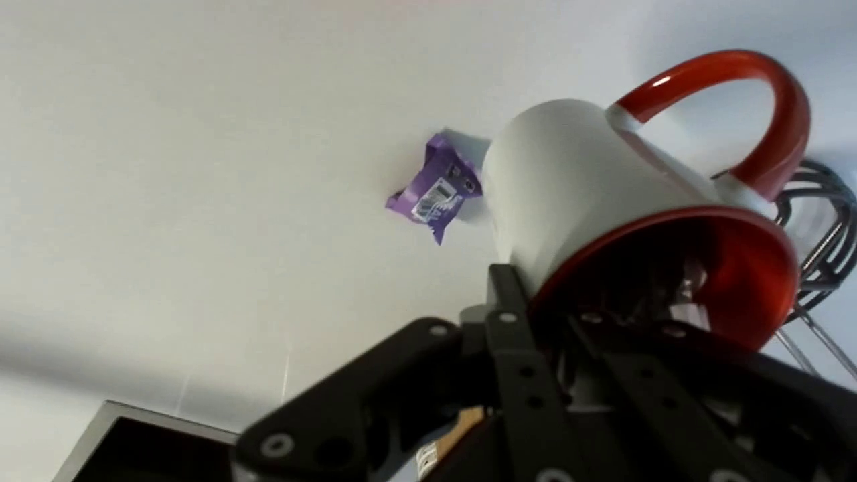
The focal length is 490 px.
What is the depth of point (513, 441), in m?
0.076
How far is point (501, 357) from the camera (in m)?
0.103
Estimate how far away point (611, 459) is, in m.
0.083
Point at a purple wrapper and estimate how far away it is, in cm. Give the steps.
Position in the image: (444, 185)
Opposite edges: (415, 222), (462, 158)
Span in pixels = √((462 - 415)² + (222 - 158)²) = 79 px
Real span ≈ 4.8 cm
Distance = focal length · real span / span in pixels = 490 · 4.8 / 79 = 29.8 cm
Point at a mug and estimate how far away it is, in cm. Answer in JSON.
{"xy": [584, 186], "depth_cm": 15.3}
